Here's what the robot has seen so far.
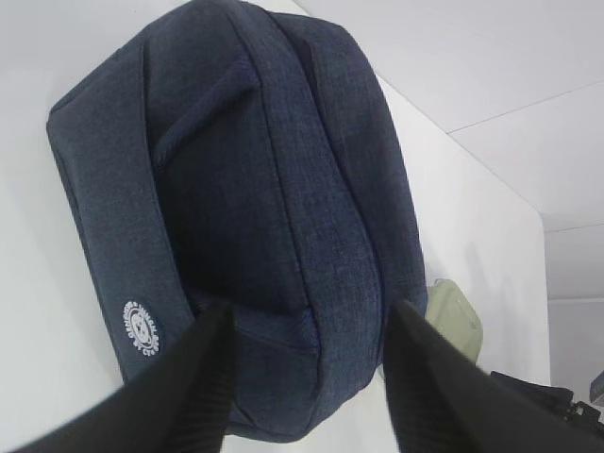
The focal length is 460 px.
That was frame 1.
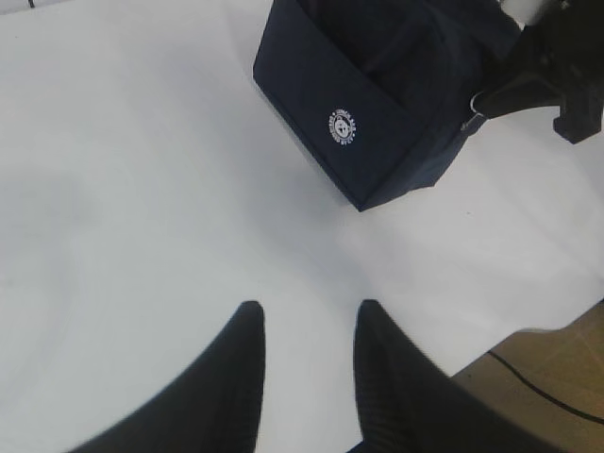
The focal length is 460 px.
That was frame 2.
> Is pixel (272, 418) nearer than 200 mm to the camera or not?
Nope.
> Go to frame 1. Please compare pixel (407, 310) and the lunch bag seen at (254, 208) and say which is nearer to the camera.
Going with pixel (407, 310).
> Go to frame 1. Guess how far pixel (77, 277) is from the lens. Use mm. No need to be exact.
Estimated at 311 mm.
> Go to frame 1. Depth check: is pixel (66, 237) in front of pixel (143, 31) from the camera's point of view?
Nope.
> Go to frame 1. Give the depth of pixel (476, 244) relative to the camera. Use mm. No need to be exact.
Approximately 676 mm.
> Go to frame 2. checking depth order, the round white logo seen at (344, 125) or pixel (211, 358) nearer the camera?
That's pixel (211, 358).
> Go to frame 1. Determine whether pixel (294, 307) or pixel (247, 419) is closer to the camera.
Pixel (294, 307) is closest.
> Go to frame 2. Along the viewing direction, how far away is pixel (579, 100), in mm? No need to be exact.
Maybe 272 mm.
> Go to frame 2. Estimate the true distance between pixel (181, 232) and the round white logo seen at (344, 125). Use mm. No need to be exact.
I get 194 mm.
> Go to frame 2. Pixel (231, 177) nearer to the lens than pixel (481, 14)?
Nope.
